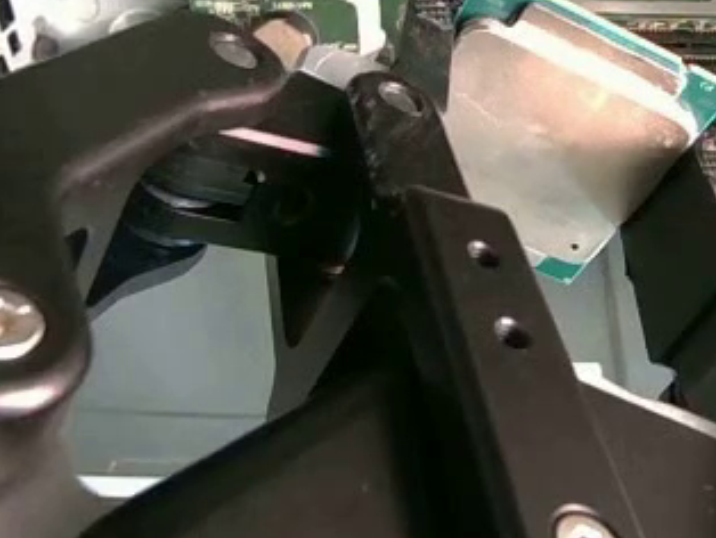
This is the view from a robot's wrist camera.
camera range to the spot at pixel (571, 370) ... 7.9 cm.
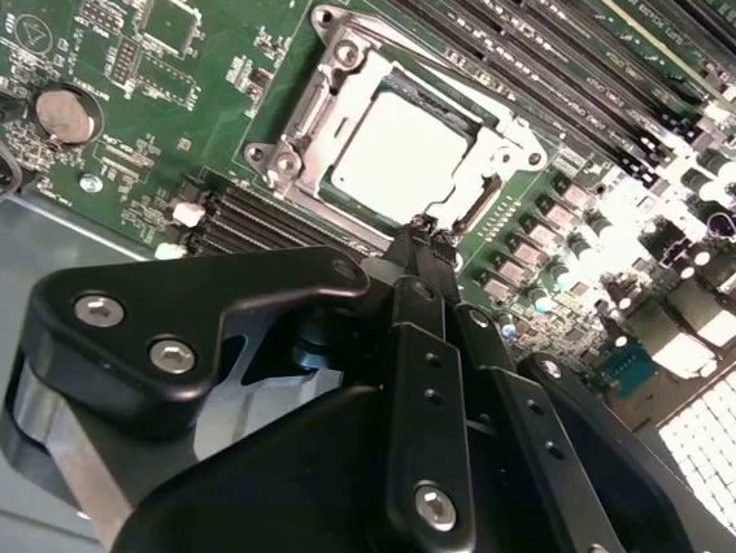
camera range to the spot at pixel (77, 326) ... 7.0 cm.
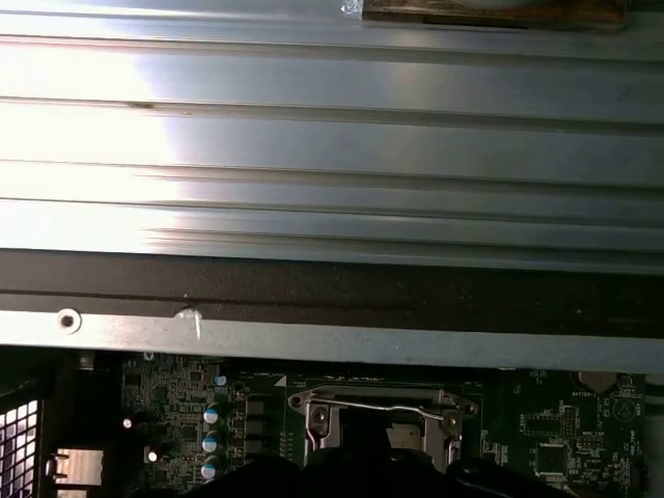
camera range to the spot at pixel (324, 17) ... 25.4 cm.
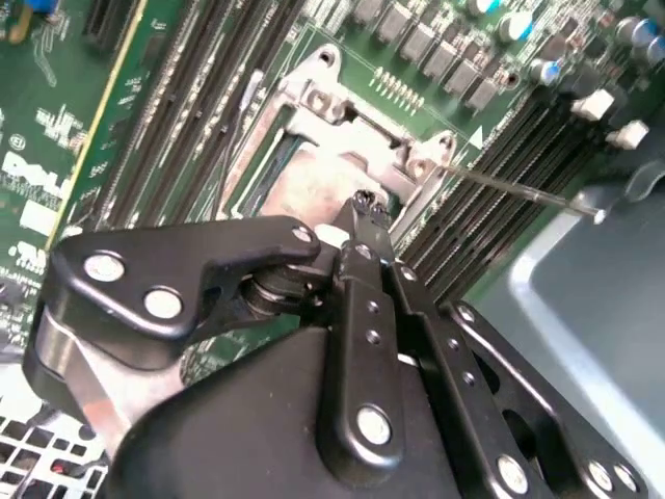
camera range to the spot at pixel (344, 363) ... 7.3 cm.
